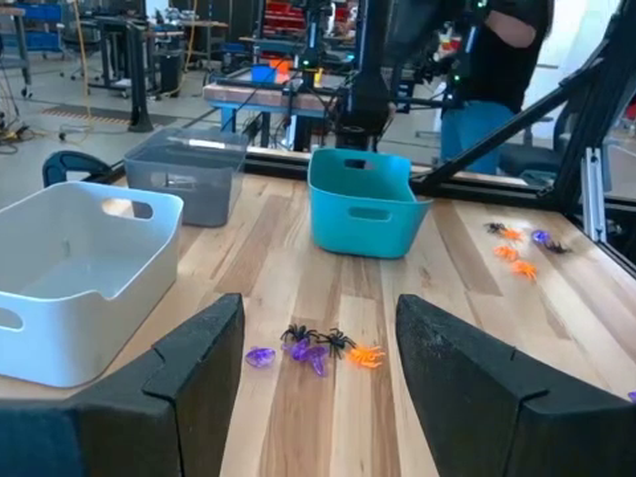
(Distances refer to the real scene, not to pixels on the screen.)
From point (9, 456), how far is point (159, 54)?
207.98 inches

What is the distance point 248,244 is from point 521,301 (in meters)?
0.31

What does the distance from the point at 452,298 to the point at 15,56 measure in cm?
603.3

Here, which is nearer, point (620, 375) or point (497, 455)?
point (497, 455)

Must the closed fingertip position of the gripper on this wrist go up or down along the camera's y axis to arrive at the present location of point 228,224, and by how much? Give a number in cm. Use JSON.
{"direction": "up", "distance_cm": 3.8}

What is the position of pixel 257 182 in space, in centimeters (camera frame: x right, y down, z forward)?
(-10.4, -9.6, 72.8)

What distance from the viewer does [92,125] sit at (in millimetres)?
4248

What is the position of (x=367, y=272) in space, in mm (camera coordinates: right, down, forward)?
(55, 38, 492)

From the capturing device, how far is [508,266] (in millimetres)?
548

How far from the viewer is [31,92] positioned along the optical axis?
4.75 m

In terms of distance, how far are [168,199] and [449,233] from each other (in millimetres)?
391

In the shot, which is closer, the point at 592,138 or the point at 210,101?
the point at 592,138

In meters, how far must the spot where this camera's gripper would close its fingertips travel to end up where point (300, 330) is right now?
0.28

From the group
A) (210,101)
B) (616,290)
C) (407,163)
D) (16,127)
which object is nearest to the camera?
(616,290)

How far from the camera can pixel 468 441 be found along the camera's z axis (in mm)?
75

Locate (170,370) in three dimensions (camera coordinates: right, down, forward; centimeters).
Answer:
(-2.3, 2.0, 6.4)

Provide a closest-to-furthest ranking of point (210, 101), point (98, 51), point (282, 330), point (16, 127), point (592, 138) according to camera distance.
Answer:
1. point (282, 330)
2. point (592, 138)
3. point (210, 101)
4. point (16, 127)
5. point (98, 51)

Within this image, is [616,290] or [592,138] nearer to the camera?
[616,290]

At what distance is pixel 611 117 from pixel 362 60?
0.38 meters

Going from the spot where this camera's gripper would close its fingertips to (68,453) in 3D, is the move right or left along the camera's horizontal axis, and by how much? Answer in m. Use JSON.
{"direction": "left", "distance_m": 0.022}

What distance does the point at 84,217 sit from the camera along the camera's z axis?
1.416 feet

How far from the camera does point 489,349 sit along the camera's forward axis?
0.08 m

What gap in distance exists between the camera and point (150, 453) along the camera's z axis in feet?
0.16

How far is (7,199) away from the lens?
2549mm

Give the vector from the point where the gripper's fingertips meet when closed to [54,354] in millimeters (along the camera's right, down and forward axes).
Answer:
(-178, 58, 163)

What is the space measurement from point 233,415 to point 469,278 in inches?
12.85

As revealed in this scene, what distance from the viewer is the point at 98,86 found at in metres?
5.11
